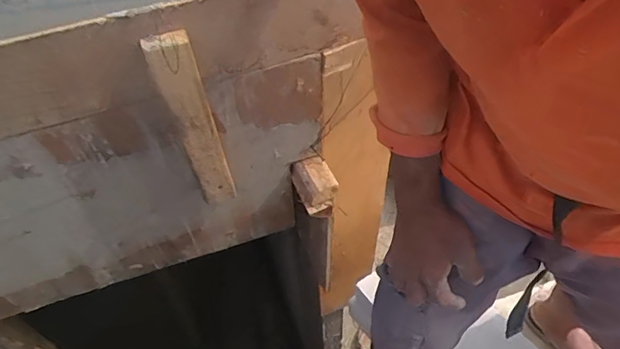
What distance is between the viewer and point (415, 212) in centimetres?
48.0

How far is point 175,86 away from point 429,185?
0.359 m

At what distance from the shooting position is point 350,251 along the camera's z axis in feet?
4.019

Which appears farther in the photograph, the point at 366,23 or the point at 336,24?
the point at 336,24

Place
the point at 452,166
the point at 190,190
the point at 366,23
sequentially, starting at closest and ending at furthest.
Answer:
the point at 366,23 → the point at 452,166 → the point at 190,190

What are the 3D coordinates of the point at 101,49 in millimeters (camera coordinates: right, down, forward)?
(-269, -161, 592)

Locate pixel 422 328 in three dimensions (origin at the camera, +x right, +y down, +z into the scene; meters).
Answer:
(0.149, 0.205, 0.609)

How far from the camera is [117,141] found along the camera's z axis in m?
0.683

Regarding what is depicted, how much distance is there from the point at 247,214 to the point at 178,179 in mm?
172

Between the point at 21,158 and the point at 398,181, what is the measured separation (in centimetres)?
52.6

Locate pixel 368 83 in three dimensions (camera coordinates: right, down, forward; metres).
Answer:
(0.099, -0.156, 0.787)

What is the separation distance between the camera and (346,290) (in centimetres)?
134.7

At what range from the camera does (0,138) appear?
0.616 meters

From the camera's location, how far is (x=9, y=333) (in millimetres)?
937

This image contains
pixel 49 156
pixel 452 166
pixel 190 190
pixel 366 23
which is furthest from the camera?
pixel 190 190

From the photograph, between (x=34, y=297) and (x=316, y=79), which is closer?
(x=316, y=79)

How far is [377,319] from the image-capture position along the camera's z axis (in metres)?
0.705

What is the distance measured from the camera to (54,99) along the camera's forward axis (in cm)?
61.3

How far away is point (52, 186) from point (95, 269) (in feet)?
0.770

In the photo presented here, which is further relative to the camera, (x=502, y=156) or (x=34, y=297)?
(x=34, y=297)

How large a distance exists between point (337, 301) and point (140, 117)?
87.9 centimetres

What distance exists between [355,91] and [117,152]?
1.293 feet

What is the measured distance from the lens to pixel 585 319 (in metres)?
0.674
